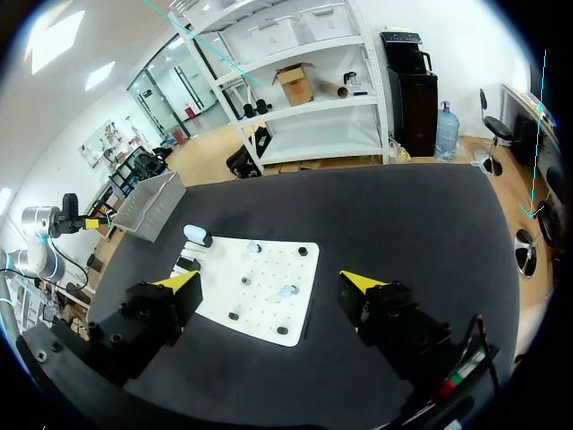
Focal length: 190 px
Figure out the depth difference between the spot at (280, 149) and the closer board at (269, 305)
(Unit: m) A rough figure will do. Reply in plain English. Depth difference is 1.5 m.
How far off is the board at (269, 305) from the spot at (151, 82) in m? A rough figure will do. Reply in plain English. I get 4.8 m.
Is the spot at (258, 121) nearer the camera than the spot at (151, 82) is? Yes.
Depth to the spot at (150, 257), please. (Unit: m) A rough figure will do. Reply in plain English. It's about 0.4 m away.
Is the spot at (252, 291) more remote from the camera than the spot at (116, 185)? No.
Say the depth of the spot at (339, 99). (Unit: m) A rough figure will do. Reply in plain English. Around 1.0 m.
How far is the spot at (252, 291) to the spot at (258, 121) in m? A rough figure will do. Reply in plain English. approx 1.4 m
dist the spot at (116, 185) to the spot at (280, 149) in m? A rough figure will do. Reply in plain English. Roughly 3.3 m.
